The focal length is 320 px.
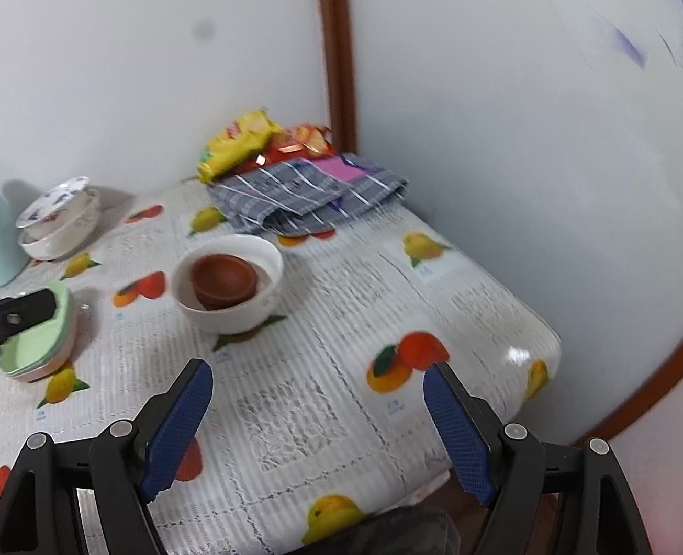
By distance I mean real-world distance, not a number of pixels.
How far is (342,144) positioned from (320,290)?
1.798 ft

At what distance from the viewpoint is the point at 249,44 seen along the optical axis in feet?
1.80

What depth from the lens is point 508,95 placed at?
356 mm

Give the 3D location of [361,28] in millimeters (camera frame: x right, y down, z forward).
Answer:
(55, -545, 552)

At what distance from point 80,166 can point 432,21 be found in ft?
2.44

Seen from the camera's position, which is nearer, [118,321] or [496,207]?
[118,321]

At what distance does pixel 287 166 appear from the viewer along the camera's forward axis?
0.52 metres

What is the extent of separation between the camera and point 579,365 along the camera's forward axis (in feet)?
1.26

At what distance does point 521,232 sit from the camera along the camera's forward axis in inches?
17.25

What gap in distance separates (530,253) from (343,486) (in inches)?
16.23

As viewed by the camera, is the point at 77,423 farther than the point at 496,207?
No

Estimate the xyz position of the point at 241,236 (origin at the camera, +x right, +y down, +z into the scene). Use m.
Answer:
(-0.114, -0.047, 0.357)

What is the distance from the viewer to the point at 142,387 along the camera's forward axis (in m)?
0.27

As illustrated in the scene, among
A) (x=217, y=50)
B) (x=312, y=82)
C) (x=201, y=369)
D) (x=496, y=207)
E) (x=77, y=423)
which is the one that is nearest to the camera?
(x=201, y=369)

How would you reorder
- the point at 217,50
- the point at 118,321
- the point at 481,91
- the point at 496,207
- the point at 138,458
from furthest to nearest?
1. the point at 217,50
2. the point at 496,207
3. the point at 481,91
4. the point at 118,321
5. the point at 138,458

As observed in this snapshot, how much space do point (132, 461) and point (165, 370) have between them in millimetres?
260

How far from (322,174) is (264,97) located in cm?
31.4

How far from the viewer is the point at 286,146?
57.9cm

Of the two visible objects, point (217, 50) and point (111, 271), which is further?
point (217, 50)

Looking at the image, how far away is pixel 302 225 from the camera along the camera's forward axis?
0.43 meters

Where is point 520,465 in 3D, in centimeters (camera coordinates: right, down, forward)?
(4.6, 4.7, 6.2)

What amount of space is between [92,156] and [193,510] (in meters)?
0.69

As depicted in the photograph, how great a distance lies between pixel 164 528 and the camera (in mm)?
168
